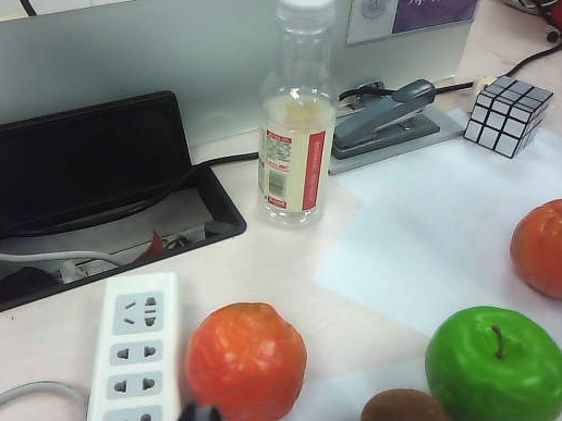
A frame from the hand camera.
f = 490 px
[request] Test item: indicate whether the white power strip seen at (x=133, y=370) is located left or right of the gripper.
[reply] The answer is left.
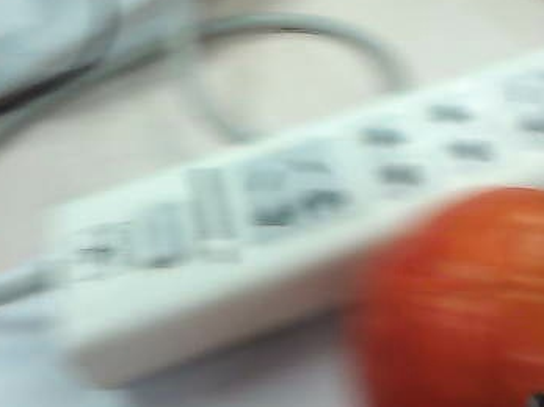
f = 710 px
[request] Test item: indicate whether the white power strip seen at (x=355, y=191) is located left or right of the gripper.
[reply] The answer is right.
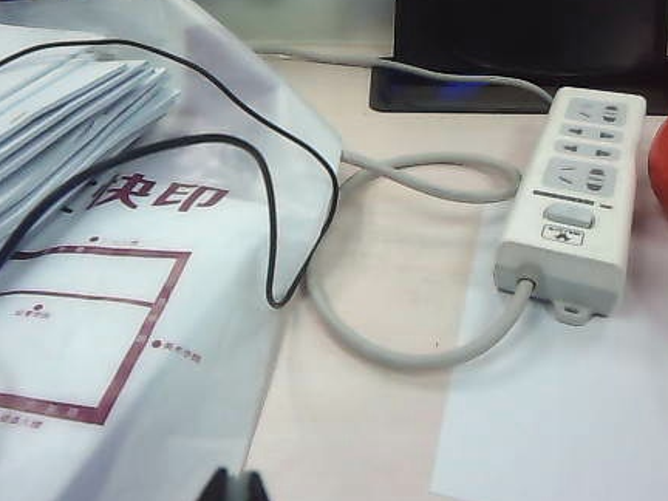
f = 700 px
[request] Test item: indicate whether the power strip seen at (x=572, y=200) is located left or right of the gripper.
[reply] The answer is right.
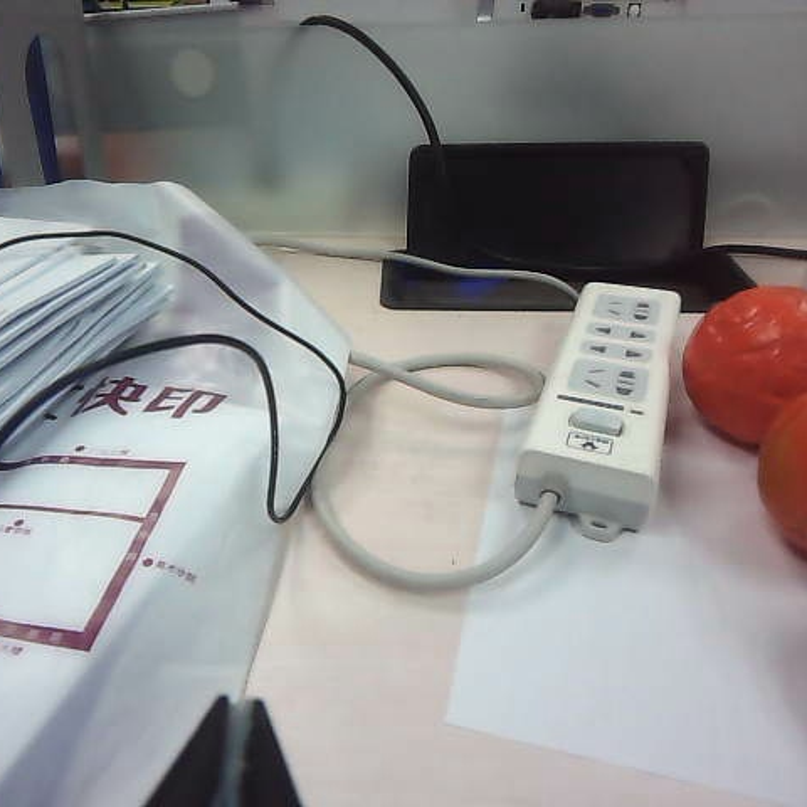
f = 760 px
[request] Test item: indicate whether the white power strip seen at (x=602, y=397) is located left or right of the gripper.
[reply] The answer is right.
